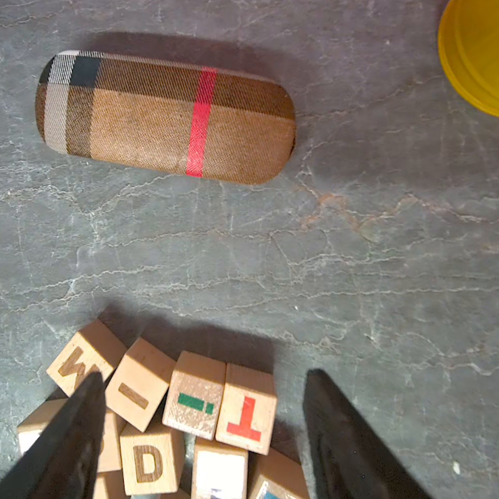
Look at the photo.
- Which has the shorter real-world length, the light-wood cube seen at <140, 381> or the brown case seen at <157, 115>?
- The light-wood cube.
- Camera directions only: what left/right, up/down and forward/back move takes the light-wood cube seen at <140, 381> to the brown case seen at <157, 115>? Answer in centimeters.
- Right: 1.0 centimeters / up: 14.2 centimeters / forward: 0.2 centimeters.
